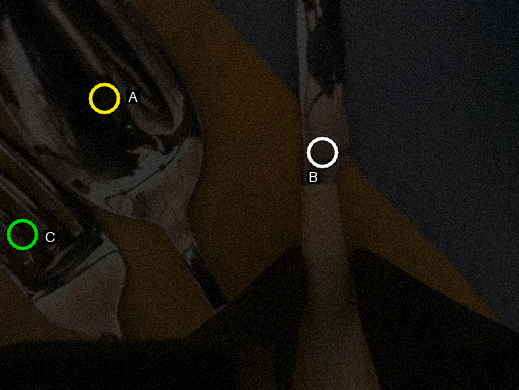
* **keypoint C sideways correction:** 0.08 m left
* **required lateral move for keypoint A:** left
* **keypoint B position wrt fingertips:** 0.00 m left, then 0.04 m up, then 0.00 m back
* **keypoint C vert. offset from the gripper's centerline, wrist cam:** 0.02 m up
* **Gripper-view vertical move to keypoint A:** up
